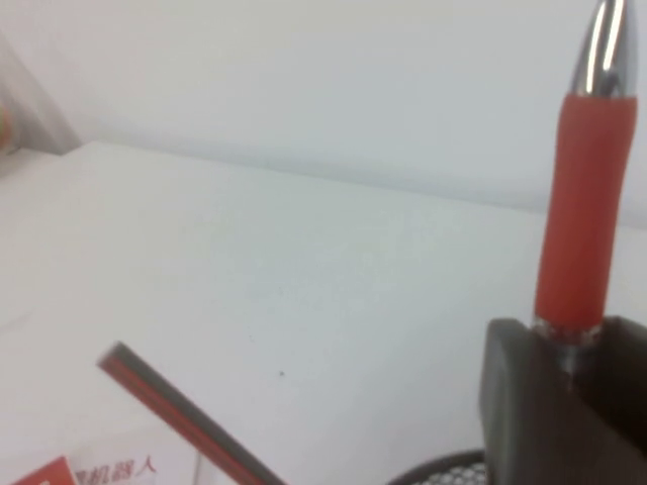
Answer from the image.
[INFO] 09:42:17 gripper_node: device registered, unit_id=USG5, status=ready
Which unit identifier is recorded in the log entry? The recorded unit identifier is USG5.
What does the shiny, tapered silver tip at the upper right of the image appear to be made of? Metal or metallic-coated plastic
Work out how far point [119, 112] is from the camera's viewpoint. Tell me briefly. Point [119, 112] has a depth from the camera of 0.784 m.
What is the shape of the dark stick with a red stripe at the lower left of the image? Long, thin and straight
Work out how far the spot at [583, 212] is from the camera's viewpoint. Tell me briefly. The spot at [583, 212] sits 0.100 m from the camera.
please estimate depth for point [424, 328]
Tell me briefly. Point [424, 328] appears at a camera distance of 0.396 m.
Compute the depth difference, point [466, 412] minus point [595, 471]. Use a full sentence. How much farther point [466, 412] is than point [595, 471] from the camera: 0.265 m.
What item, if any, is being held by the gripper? A red and silver pen
